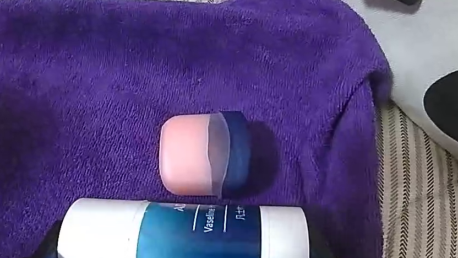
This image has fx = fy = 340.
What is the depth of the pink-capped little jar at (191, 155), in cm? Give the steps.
True size ≈ 3.5 cm
Opposite edges: (159, 155), (251, 155)
Size in pixels = 251 - 159 = 92 px
Distance from the camera = focal length * true size / size in pixels = 340 * 3.5 / 92 = 12.9 cm
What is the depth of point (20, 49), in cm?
17.7
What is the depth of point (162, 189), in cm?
14.0
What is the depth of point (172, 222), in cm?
9.5
